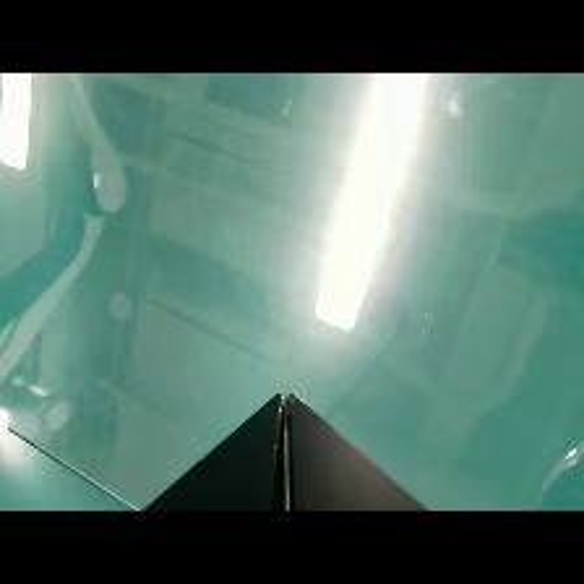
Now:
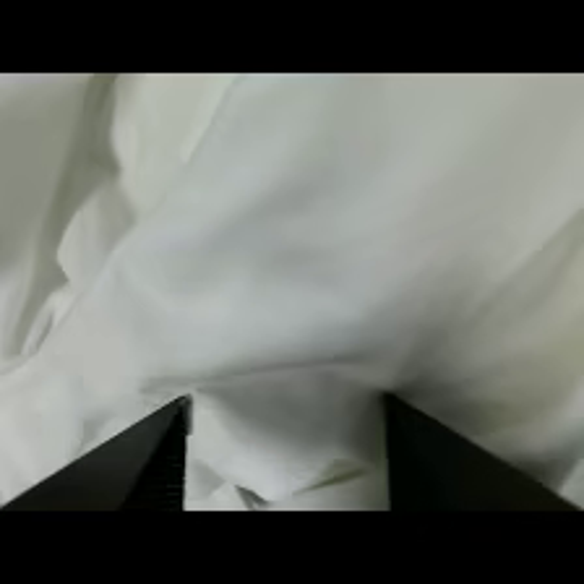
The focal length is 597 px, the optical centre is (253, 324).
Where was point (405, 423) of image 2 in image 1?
on the gripper
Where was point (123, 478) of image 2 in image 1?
on the gripper
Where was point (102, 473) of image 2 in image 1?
on the gripper
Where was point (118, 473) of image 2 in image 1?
on the gripper
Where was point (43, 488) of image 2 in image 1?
on the gripper
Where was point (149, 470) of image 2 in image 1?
on the gripper
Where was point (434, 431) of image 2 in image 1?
on the gripper
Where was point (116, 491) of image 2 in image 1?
on the gripper
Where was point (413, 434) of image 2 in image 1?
on the gripper
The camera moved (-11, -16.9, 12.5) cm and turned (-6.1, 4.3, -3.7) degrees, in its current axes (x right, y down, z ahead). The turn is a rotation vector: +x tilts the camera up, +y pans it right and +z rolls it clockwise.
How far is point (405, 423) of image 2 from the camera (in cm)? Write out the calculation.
Match in image 1: it moves with the camera, so can't triangulate
Depth by eye: about 14.3 cm
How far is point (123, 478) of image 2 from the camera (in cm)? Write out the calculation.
Match in image 1: it moves with the camera, so can't triangulate
Depth by eye: about 11.9 cm
